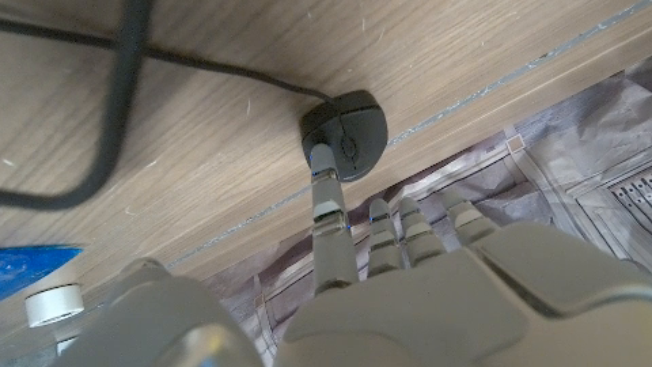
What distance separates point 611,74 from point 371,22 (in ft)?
1.685

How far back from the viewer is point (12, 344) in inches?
21.49

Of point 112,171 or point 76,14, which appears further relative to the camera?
point 112,171

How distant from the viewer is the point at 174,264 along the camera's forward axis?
45.9cm

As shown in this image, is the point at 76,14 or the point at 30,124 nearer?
the point at 76,14

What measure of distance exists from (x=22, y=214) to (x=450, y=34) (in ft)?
0.823

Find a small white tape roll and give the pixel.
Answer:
[56,303]

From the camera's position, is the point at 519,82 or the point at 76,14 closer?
the point at 76,14

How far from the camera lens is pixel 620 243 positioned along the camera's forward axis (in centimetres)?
40.2

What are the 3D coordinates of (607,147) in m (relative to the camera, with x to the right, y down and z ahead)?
(0.442, -0.052, 0.437)

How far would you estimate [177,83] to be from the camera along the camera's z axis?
129 mm

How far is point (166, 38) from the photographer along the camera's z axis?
10.9cm

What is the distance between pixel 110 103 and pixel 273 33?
0.068m

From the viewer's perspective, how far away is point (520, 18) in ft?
0.586

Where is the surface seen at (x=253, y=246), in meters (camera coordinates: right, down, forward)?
(-0.137, 0.113, 0.591)

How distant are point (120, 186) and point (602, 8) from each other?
34.2 centimetres

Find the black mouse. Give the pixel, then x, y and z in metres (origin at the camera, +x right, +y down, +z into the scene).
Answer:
[347, 136], at (0.014, -0.026, 0.186)

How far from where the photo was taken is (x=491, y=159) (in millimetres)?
515

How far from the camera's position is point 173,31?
107 mm
